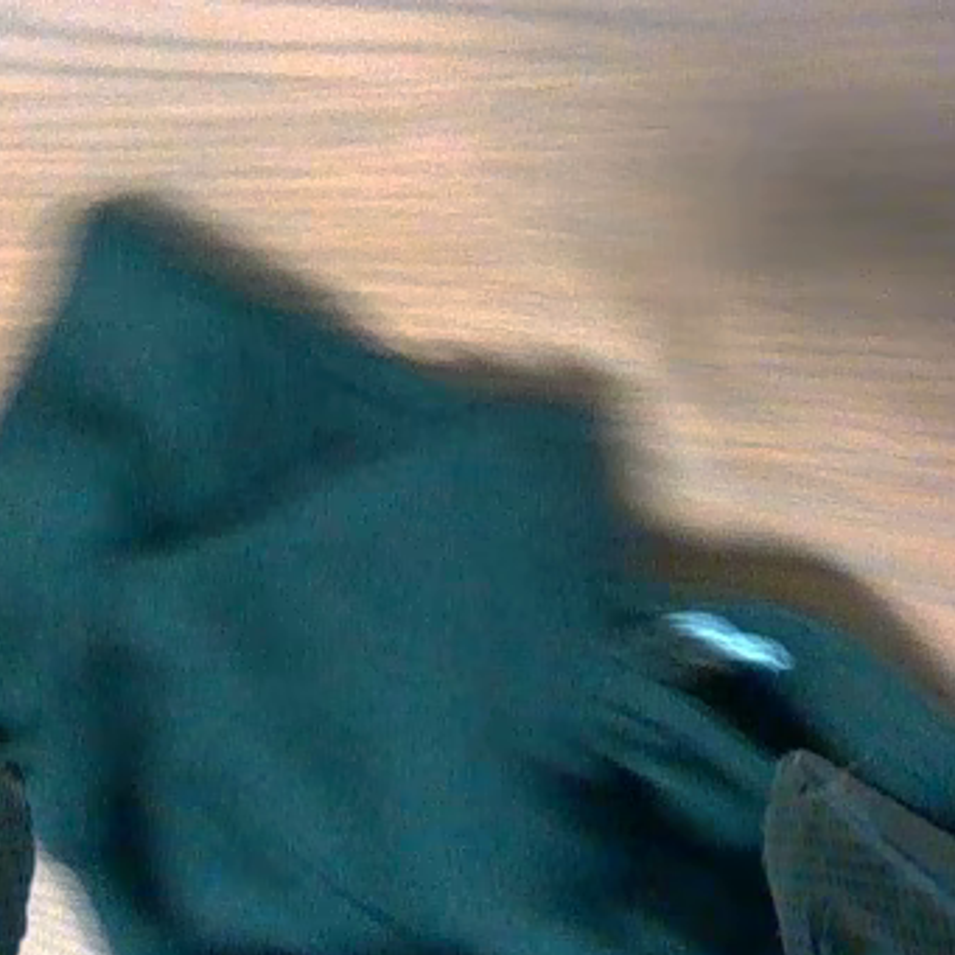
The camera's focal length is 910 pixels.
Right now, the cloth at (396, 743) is 6.4 inches from the gripper tips.
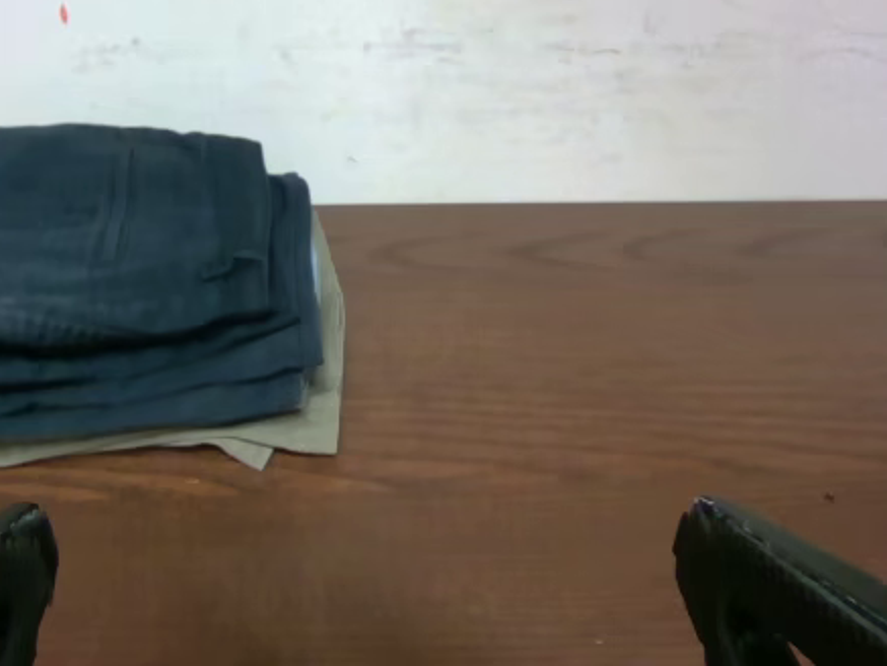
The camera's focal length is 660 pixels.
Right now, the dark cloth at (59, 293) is 11.1 inches from the gripper tips.
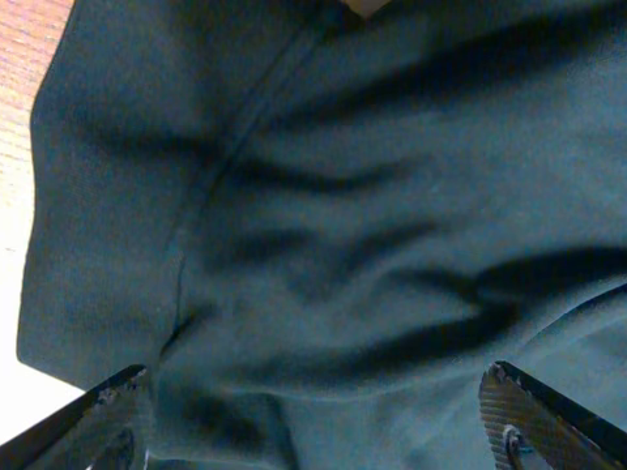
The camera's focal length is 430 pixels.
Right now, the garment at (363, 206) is 3.9 inches from the gripper tips.
